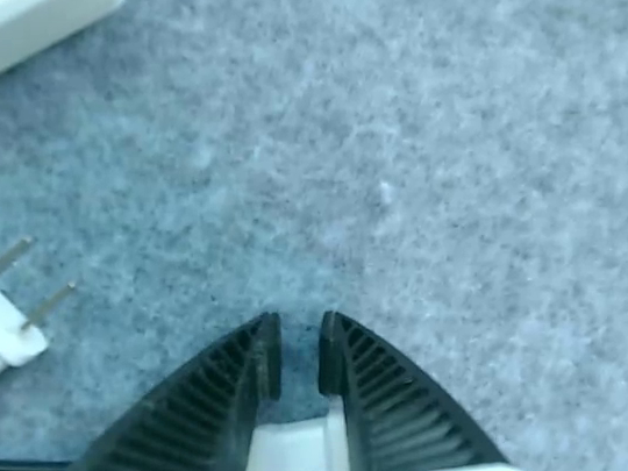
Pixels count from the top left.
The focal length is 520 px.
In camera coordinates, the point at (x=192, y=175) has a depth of 6 in.
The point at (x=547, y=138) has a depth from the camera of 6 in.
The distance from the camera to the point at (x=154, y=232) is 6 in.
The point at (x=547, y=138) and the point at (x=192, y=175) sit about 4 in from each other.
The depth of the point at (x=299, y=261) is 6 in.
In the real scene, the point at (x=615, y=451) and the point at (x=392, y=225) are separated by 4 in, point to point.
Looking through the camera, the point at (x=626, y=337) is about 6 in away.
